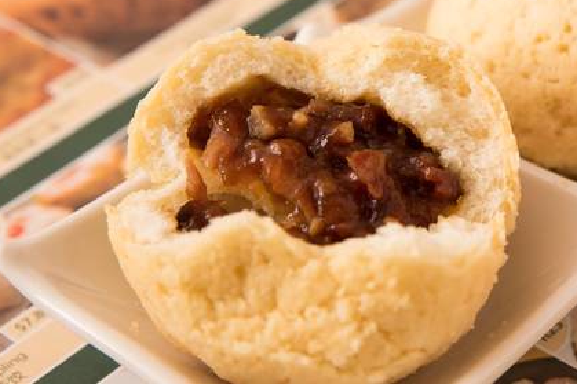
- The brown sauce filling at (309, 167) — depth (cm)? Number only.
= 31.5
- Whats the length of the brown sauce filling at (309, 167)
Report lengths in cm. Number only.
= 4.5
